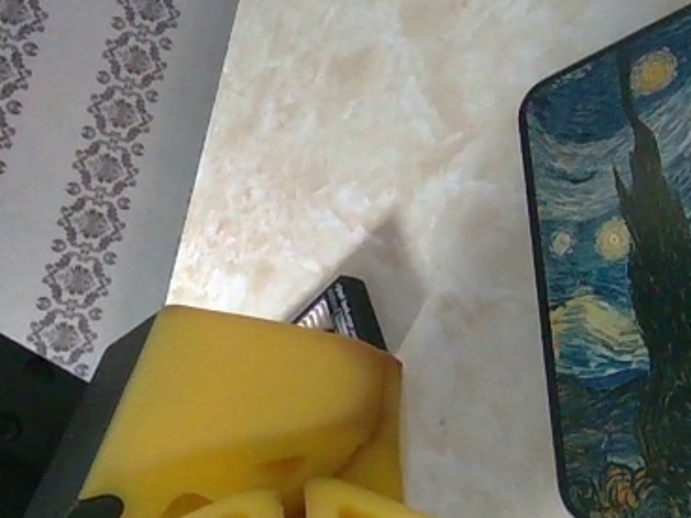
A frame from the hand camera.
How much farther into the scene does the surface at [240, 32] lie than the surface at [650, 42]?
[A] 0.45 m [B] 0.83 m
[A] 0.45 m
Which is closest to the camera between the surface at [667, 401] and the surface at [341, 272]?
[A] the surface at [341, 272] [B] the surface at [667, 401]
[B] the surface at [667, 401]
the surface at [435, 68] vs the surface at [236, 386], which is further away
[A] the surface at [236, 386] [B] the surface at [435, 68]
[B] the surface at [435, 68]
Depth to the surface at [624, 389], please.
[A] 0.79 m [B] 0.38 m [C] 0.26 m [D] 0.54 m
[C] 0.26 m
